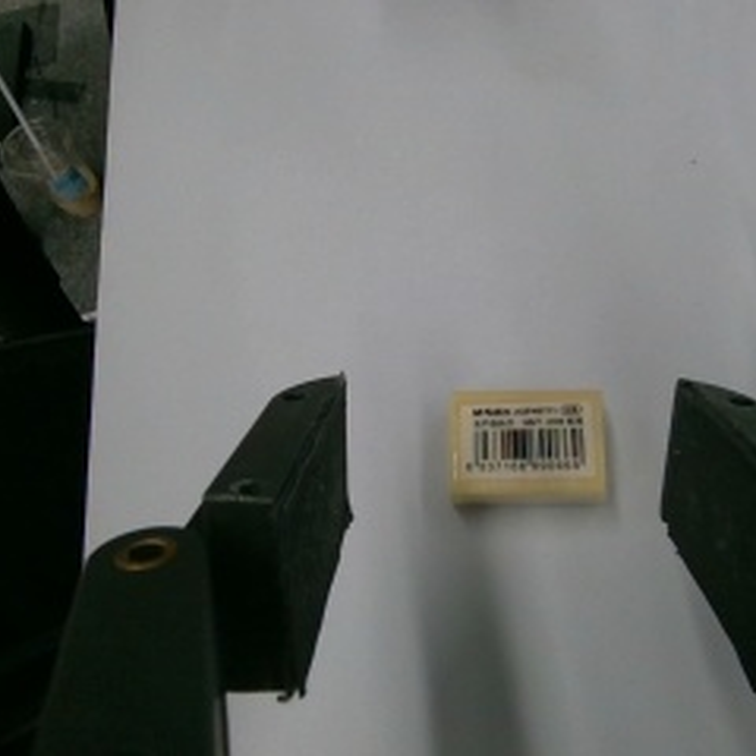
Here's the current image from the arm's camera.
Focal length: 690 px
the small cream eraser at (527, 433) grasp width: 3 centimeters
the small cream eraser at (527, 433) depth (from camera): 14 centimeters
